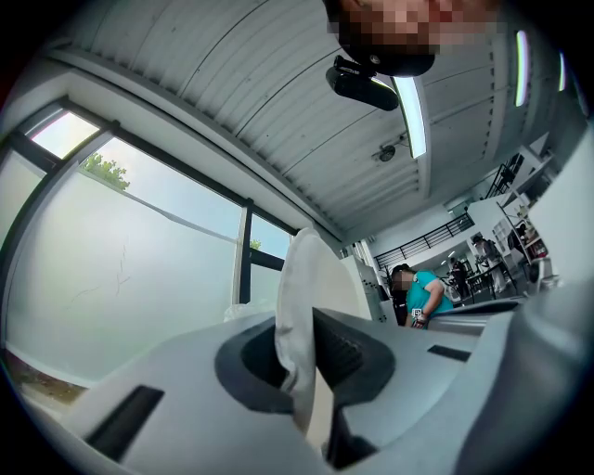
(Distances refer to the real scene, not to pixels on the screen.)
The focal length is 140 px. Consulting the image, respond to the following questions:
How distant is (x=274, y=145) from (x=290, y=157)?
233mm

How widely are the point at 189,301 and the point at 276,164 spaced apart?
5.308 feet

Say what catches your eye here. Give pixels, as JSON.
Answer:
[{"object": "fabric", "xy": [311, 277]}]

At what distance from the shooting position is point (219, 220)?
1240 millimetres

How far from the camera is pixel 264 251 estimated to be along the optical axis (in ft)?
5.161

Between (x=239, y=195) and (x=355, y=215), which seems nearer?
(x=239, y=195)

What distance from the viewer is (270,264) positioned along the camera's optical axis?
145.4 cm

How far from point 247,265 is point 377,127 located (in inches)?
78.93

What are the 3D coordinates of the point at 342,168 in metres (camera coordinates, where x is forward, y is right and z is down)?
(1.669, 0.608, -0.925)

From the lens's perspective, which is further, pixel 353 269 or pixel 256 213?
pixel 256 213

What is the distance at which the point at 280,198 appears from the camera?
165.2cm

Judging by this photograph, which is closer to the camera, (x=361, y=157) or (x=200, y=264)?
(x=200, y=264)

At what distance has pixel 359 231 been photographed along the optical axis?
273.2cm

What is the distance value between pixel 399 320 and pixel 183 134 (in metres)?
4.092

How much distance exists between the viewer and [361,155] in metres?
1.510

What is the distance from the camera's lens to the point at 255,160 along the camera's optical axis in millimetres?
1332

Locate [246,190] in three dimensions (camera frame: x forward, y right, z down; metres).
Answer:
(1.476, -0.560, -0.543)

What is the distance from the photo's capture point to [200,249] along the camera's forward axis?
0.979m
